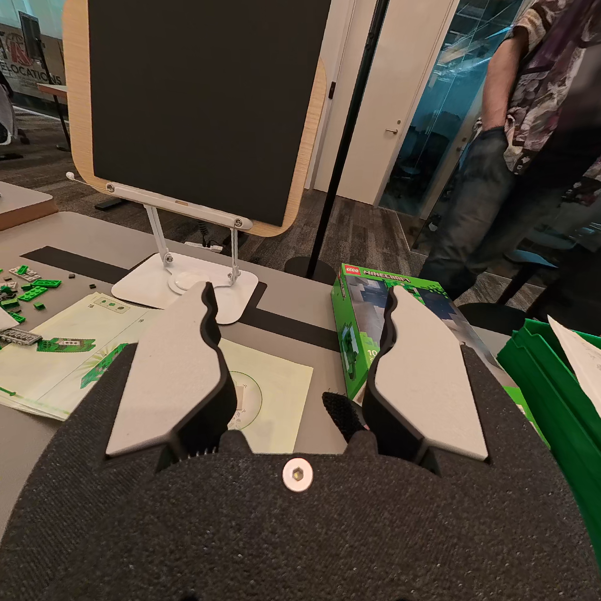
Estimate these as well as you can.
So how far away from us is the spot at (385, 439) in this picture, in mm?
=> About 70 mm.
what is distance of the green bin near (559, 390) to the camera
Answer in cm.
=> Depth: 31.7 cm.
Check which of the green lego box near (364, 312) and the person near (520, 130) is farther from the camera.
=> The person, I'd say.
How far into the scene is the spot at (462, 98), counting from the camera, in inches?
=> Around 110.1 in.
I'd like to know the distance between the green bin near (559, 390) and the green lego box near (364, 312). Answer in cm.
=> Close to 25.7 cm.
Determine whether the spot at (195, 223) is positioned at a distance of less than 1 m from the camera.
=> no
